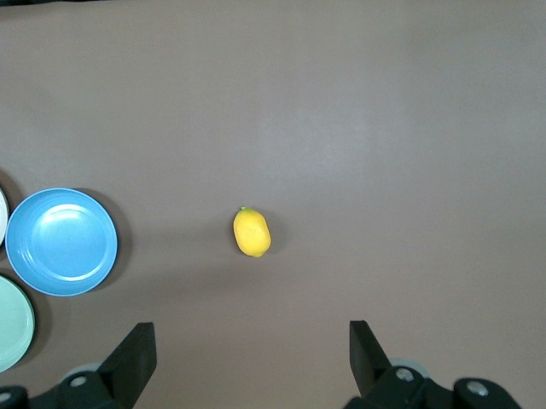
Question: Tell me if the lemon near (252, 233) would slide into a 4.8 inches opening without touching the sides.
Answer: yes

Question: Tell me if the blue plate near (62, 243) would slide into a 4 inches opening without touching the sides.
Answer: no

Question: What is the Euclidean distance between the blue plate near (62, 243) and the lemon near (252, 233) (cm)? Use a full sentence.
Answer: The blue plate near (62, 243) and the lemon near (252, 233) are 35.3 centimeters apart.

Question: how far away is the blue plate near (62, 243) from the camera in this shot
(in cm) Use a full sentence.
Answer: The estimated depth of the blue plate near (62, 243) from the camera is 60.0 centimeters.

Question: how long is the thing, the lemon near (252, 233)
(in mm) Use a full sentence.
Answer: The longest visible dimension of the lemon near (252, 233) is 90 millimeters.

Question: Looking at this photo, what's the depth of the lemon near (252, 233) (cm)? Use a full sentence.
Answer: The range from the camera to the lemon near (252, 233) is 56.6 centimeters.

